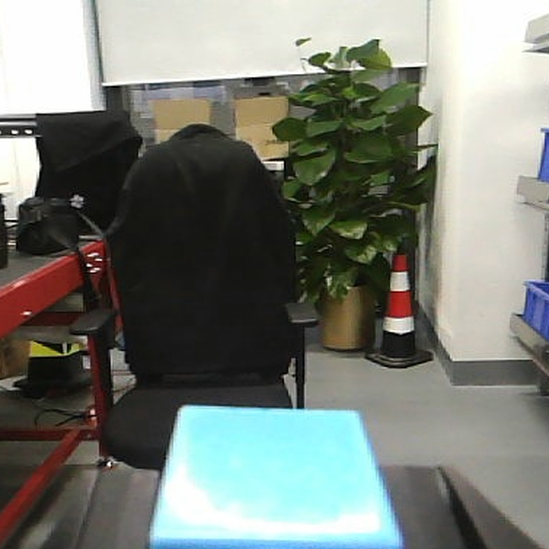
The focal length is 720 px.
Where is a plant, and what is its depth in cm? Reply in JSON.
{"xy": [357, 185], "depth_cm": 316.8}
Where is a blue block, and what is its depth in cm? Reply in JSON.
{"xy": [275, 538], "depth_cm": 7.9}
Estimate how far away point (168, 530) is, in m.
0.08
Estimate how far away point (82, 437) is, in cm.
243.9
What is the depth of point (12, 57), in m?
3.43
